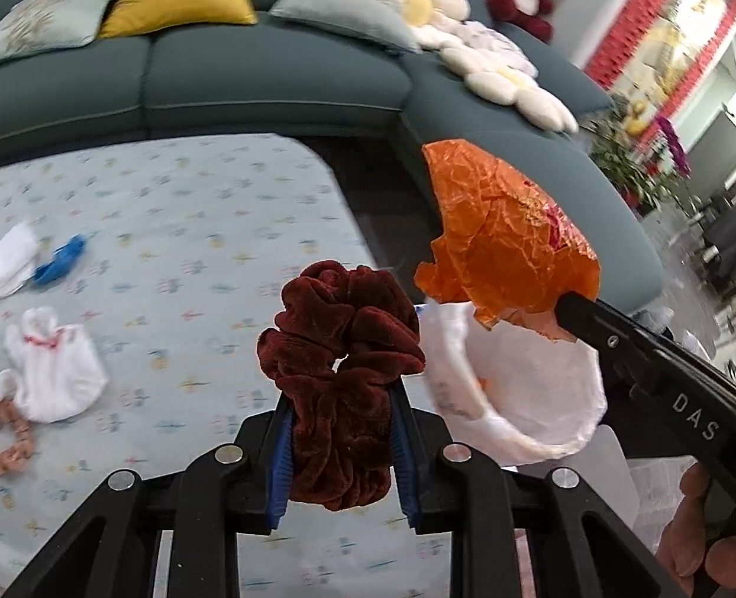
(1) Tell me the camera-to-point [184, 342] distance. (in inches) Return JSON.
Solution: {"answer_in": 11.0}
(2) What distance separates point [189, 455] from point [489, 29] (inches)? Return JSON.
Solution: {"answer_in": 72.5}
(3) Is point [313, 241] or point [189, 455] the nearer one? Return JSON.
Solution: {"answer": "point [189, 455]"}
